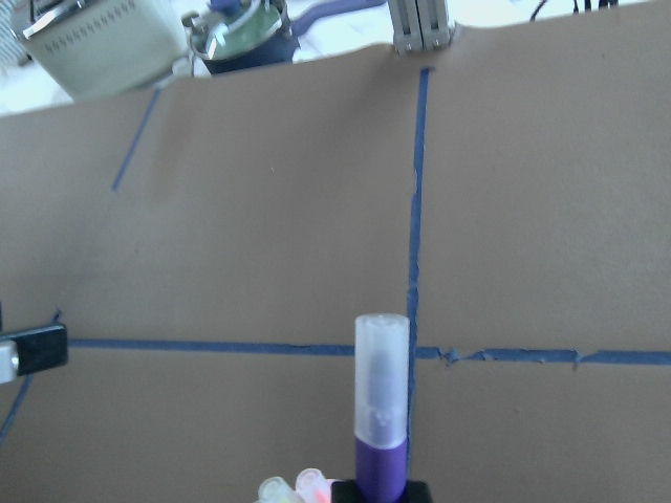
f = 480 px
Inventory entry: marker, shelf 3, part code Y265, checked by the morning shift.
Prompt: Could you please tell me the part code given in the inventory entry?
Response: The part code is Y265.

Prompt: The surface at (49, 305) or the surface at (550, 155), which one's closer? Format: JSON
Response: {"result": "surface at (550, 155)"}

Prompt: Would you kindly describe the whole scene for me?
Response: A brown surface crossed by blue lines fills most of the view, with a white and purple pen-like object in the foreground near the bottom. A black and silver object is at the left edge. Several blurry items, including a pale container and something with blue and green parts, are along the top.

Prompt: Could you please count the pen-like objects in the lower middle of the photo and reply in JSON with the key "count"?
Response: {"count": 1}

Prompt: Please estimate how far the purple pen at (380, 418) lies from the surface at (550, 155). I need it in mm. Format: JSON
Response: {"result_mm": 400}

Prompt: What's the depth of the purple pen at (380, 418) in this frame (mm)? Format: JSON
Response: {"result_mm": 132}

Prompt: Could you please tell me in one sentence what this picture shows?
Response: A white and purple pen-like object is seen in front of a brown surface marked with blue lines, with some other items along the far edge.

